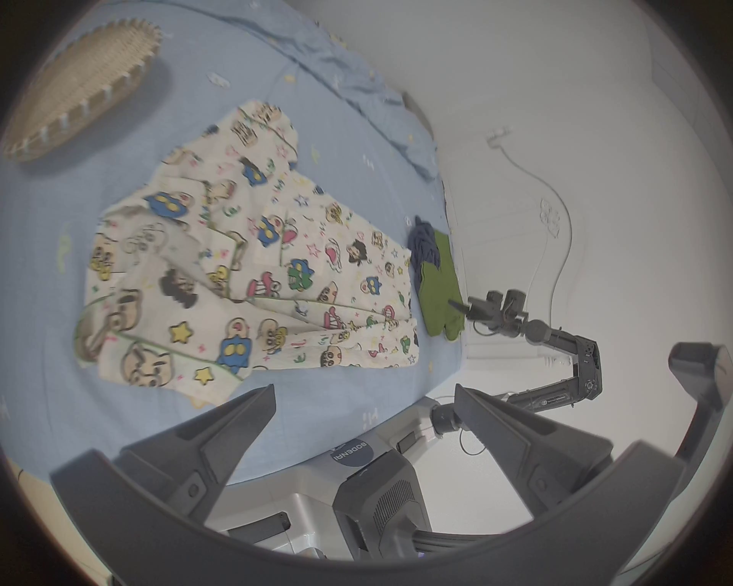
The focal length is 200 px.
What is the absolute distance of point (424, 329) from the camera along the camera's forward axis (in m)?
0.609

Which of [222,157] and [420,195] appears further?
[420,195]

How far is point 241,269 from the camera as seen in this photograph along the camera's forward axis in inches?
8.55

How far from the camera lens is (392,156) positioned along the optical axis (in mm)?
632

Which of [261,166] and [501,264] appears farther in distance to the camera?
[501,264]

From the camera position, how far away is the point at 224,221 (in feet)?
0.654

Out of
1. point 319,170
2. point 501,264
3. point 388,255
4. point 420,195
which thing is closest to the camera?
point 319,170

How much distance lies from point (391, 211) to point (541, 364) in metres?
0.930

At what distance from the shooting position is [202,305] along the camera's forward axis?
15.8cm

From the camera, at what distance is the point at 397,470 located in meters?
0.258

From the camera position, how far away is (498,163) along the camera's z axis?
0.919m

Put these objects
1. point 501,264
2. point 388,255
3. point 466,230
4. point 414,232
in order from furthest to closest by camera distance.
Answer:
1. point 466,230
2. point 501,264
3. point 414,232
4. point 388,255

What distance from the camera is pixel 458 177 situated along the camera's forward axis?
1.091 m

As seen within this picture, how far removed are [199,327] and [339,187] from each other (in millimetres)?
367

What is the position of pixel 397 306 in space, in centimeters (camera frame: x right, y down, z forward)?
(7.6, 3.3, 47.1)

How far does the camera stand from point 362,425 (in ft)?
1.125

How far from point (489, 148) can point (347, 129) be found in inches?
43.38

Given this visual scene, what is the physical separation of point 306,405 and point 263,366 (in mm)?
95

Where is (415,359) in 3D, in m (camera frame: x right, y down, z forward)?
(0.129, 0.176, 0.498)

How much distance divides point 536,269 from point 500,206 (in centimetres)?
39.6

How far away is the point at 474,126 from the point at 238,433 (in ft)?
5.938

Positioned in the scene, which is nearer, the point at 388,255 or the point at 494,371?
the point at 388,255

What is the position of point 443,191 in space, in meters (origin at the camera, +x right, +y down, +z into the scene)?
(0.472, -0.623, 1.090)
